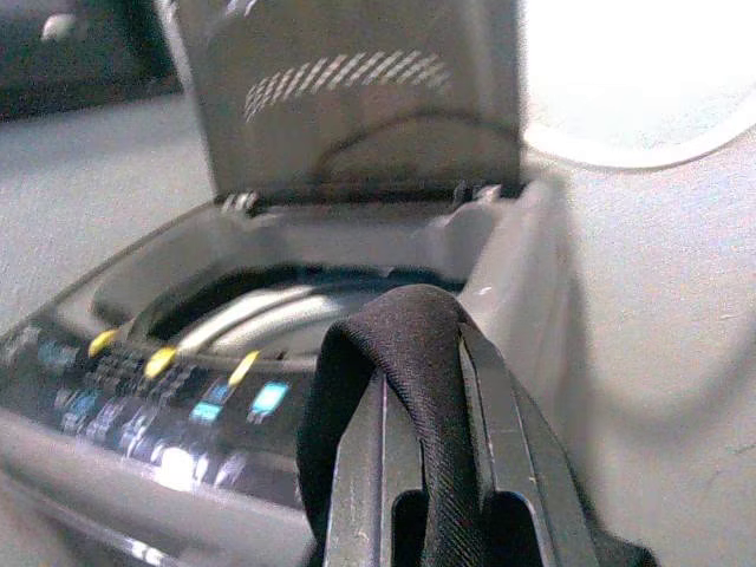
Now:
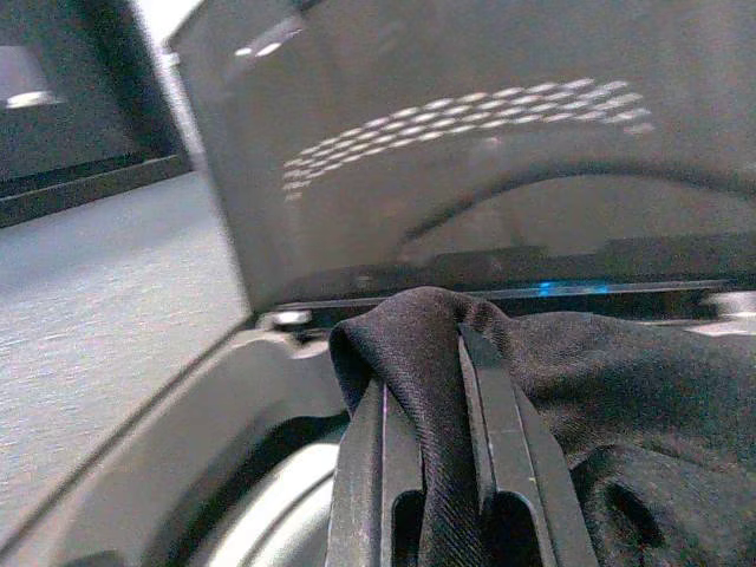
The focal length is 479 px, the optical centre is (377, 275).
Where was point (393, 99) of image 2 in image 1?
[317, 54]
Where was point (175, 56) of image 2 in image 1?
[176, 4]
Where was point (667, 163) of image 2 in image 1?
[462, 109]
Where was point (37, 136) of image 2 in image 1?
[67, 51]
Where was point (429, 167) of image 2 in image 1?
[337, 101]
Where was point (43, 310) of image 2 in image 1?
[66, 178]
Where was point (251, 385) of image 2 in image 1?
[211, 244]
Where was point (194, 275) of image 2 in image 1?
[176, 176]
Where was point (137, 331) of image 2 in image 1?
[130, 209]
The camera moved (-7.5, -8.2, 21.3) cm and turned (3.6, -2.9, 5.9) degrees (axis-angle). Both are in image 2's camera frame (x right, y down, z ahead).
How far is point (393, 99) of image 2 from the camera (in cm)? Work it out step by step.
Same point in image 1: (317, 54)
Lens distortion: small
Without the rotation = (317, 54) rotated by (-3.6, 2.9, -5.9) degrees = (323, 96)
Parallax in x = 323 - 393 = -70 px
Pixels from centre = 323 - 377 = -54 px
Depth = (focal length × move right - pixels from centre × move ahead) / parallax = (479 × (-7.5) - (-54) × 21.3) / (-70) = (-3592.5 - (-1150.2)) / (-70) = -2442.3 / (-70) = 34.9 cm
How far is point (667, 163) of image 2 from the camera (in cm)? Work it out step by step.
Same point in image 1: (462, 109)
Lens distortion: small
Without the rotation = (462, 109) rotated by (-3.6, 2.9, -5.9) degrees = (469, 132)
Parallax in x = 469 - 667 = -198 px
Pixels from centre = 469 - 377 = 92 px
Depth = (focal length × move right - pixels from centre × move ahead) / parallax = (479 × (-7.5) - 92 × 21.3) / (-198) = (-3592.5 - 1959.6) / (-198) = -5552.1 / (-198) = 28.0 cm
